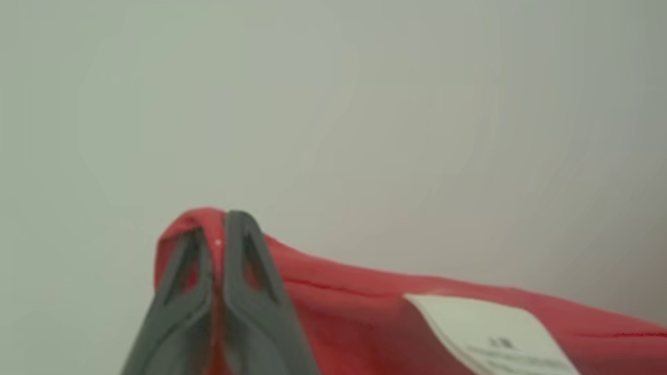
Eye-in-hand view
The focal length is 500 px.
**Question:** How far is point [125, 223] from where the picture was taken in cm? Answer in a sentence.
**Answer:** From the viewpoint of this photo, point [125, 223] is 22.4 cm away.

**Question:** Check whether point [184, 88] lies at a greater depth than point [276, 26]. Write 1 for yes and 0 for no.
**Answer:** 0

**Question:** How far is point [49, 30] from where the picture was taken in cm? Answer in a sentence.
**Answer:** Measured from the camera, point [49, 30] is 20.8 cm away.

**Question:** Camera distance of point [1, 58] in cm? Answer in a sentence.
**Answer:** The camera depth at point [1, 58] is 19.8 cm.

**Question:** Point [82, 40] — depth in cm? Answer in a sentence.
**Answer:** Point [82, 40] has a depth from the camera of 21.5 cm.

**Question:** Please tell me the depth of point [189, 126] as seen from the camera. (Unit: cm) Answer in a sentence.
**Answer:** The distance between the lens and point [189, 126] is 24.0 cm.

